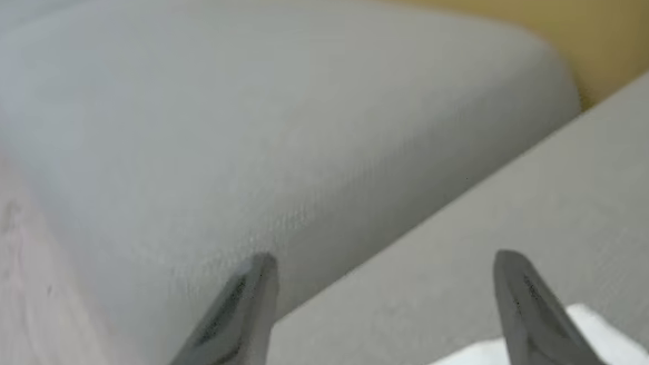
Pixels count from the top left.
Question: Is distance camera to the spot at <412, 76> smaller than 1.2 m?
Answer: yes

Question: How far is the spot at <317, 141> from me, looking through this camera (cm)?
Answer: 54.3

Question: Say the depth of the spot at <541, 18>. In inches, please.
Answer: 27.9

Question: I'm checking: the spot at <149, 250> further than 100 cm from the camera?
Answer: no

